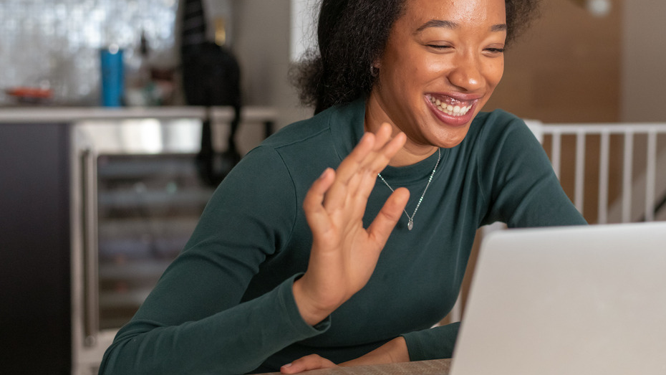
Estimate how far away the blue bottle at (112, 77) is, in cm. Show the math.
Opposite edges: (112, 47), (113, 107)
Actual size ≈ 21.5 cm
Size in the image = √((113 - 112)² + (107 - 47)²) = 60 px
Focal length ≈ 880 px
Depth = focal length · actual size / size in the image = 880 · 21.5 / 60 = 315.3 cm
